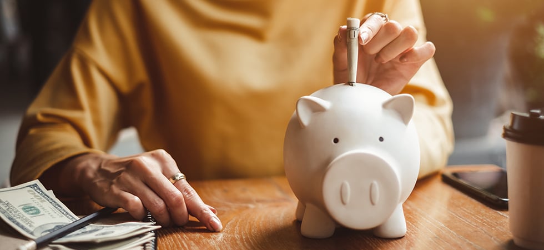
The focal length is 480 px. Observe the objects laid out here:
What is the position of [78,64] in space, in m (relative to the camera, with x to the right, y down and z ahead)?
(-0.46, -0.14, 1.13)

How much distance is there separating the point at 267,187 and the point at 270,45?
16.3 inches

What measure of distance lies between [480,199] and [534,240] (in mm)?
244

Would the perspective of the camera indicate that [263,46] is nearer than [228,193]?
No

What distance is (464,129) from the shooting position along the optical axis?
1921 millimetres

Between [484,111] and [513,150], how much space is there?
142cm

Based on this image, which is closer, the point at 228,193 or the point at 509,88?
the point at 228,193

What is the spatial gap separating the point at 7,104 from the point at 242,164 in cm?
594

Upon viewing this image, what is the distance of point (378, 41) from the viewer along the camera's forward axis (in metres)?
0.73

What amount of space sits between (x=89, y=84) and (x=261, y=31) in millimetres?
438

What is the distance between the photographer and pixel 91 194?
0.80 meters

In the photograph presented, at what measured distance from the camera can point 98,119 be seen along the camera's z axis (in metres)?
1.15

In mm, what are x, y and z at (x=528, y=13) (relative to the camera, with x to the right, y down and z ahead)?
(972, -422, 1824)

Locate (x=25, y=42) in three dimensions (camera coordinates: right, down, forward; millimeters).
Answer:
(-4719, -1580, 9211)

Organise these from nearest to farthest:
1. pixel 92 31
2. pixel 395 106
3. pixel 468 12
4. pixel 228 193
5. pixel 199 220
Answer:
pixel 395 106, pixel 199 220, pixel 228 193, pixel 92 31, pixel 468 12

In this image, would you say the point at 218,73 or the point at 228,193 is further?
the point at 218,73

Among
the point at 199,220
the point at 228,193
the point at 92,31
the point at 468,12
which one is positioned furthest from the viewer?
the point at 468,12

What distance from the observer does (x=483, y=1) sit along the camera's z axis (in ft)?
6.01

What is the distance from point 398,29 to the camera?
0.70 metres

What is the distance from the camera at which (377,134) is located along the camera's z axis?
59 cm

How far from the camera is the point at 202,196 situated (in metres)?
0.92

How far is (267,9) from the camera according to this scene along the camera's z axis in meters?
1.21

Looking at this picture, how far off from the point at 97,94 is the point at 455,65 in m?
1.36
